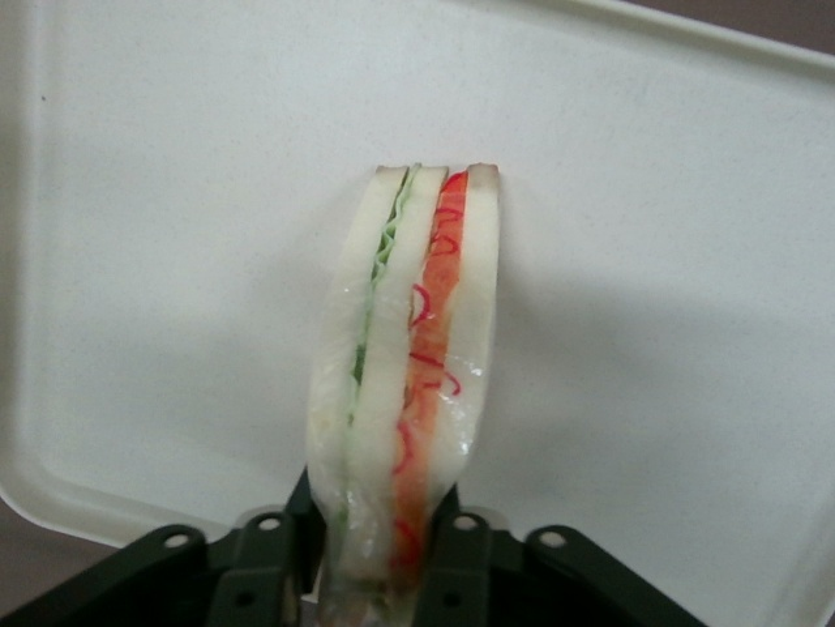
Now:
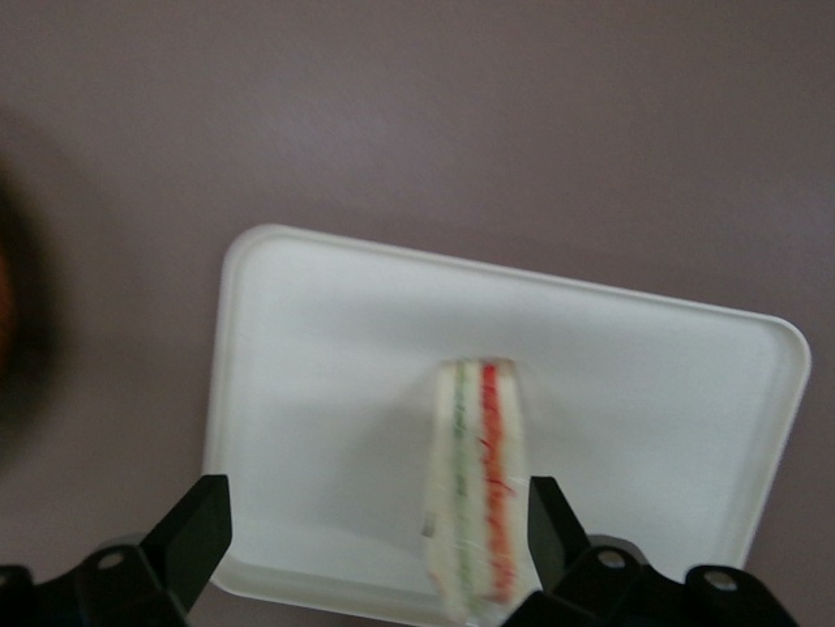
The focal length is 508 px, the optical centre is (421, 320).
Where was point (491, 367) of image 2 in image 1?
[460, 176]
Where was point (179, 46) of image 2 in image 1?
out of view
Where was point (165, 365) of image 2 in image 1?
out of view
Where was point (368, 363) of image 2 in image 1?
[251, 161]
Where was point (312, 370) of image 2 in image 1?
[158, 167]
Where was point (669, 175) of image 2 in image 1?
out of view
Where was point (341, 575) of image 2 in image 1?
[207, 515]
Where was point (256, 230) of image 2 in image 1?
out of view
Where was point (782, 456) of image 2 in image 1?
out of view
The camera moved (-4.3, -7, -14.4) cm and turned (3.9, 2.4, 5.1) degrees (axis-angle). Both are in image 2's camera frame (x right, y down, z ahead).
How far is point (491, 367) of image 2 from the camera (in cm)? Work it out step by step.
In image 1: (460, 176)
Lens distortion: small
With the camera's turn undone = (460, 176) rotated by (-3.9, -2.4, -5.1) degrees = (427, 211)
Shift in y = 211 - 367 = -156 px
Pixels from centre = 211 - 320 = -109 px
Depth = (focal length * move down - pixels from centre * move ahead) / shift = (508 * (-7) - (-109) * (-14.4)) / (-156) = (-3556 - 1569.6) / (-156) = -5125.6 / (-156) = 32.9 cm
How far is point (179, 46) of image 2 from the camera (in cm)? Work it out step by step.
In image 1: out of view, so can't triangulate
Depth: about 30.6 cm
